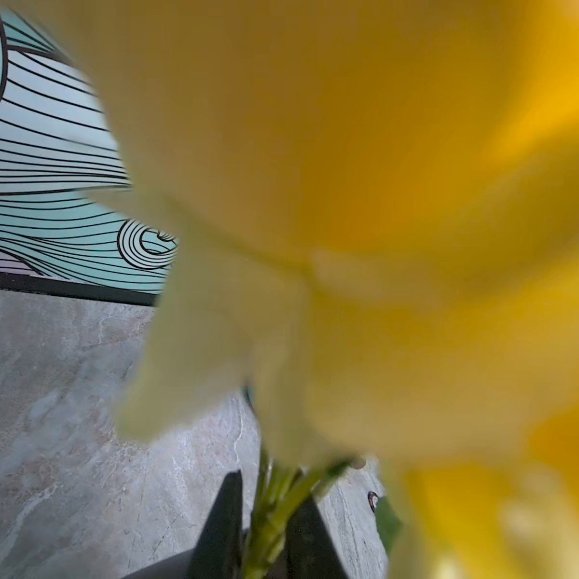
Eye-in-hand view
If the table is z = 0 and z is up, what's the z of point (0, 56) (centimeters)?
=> 19.4 centimetres
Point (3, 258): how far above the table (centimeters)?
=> 0.0 centimetres
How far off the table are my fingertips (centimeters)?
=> 25.1 centimetres
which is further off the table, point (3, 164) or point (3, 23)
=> point (3, 23)
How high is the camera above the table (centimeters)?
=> 32.5 centimetres
